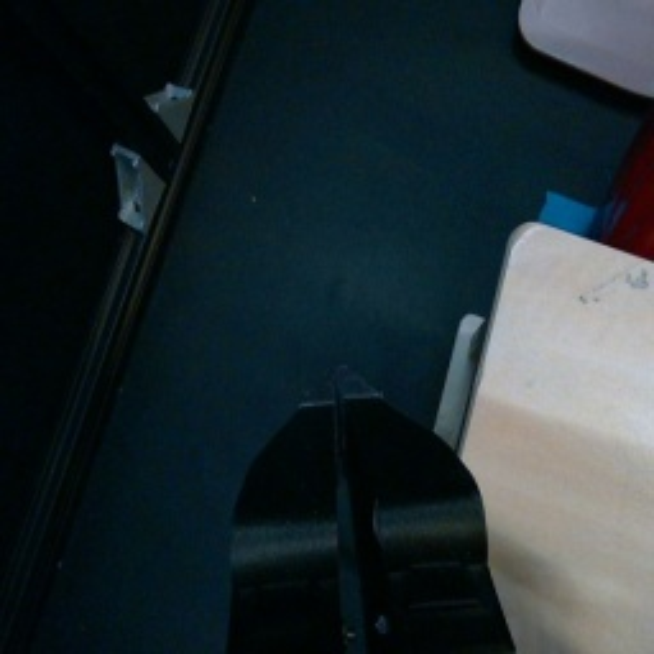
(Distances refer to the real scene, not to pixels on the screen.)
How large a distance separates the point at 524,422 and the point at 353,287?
5.75 inches

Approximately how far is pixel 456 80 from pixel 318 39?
0.099 metres

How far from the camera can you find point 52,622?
0.837ft

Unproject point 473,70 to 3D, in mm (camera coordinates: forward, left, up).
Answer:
(263, -96, 131)

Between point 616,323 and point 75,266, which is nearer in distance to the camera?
point 616,323

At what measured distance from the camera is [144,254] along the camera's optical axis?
273 millimetres

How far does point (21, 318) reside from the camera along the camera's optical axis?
8.86 inches

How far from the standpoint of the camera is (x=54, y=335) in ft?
0.810

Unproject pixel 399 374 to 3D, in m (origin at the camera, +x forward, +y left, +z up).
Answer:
(0.243, -0.043, -0.019)

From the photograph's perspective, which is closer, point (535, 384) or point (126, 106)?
point (535, 384)

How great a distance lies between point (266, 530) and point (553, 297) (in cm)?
10.6

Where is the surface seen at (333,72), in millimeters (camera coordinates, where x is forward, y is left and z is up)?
(277, -3, 136)

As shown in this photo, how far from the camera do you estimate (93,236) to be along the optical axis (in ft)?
0.836

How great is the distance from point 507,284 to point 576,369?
0.092 ft

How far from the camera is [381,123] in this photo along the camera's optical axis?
267 mm

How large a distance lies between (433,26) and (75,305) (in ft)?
0.905

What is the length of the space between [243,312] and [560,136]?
0.218 meters

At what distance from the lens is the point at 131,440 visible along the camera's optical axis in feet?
0.863

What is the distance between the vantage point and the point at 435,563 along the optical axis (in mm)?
68

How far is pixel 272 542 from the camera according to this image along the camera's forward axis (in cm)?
6.6

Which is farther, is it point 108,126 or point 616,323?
point 108,126
